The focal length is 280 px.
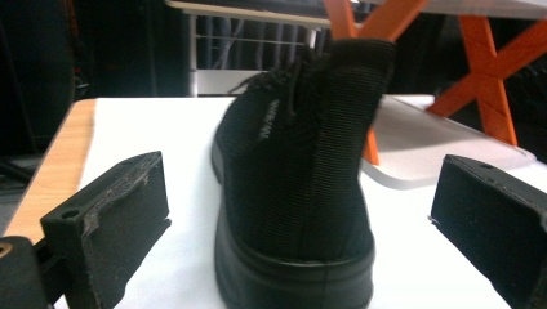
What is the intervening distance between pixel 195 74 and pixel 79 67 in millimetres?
633

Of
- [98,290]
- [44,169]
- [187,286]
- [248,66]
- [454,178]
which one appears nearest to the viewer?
[98,290]

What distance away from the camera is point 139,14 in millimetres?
1408

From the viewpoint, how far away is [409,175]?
0.27 m

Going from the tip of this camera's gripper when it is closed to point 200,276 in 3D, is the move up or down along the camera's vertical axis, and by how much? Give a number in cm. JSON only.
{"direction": "down", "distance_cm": 5.9}

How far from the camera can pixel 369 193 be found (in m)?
0.25

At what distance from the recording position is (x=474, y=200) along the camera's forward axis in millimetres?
77

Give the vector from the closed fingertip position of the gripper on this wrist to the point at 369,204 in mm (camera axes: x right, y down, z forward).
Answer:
(70, 33, 118)

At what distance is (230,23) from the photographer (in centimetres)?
192.7

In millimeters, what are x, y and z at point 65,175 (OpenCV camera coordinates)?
(-175, 17, 233)

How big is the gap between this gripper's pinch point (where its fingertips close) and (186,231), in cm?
10.4

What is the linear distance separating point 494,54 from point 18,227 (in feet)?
1.74

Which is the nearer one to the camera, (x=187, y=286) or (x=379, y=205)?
(x=187, y=286)

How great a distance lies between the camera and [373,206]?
22.9cm

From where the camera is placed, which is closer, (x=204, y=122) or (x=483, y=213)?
(x=483, y=213)

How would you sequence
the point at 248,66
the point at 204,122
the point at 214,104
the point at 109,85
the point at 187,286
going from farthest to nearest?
the point at 248,66, the point at 109,85, the point at 214,104, the point at 204,122, the point at 187,286

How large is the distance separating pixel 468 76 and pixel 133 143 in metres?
0.45

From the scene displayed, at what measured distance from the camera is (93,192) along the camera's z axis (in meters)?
0.07

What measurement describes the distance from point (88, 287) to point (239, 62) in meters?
2.14

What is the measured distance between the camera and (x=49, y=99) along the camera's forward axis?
1038 millimetres

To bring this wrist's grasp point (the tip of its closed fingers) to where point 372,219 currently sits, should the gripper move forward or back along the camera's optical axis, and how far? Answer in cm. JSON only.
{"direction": "forward", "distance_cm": 10.1}

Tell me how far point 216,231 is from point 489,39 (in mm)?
433

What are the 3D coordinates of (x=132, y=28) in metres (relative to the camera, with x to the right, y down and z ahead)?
(-0.753, -0.673, 1.482)

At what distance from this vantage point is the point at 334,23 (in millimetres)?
305

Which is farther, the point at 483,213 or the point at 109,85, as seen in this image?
the point at 109,85

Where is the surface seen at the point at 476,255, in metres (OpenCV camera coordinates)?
(0.056, 0.028, 0.076)

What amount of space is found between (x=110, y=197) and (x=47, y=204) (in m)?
0.18
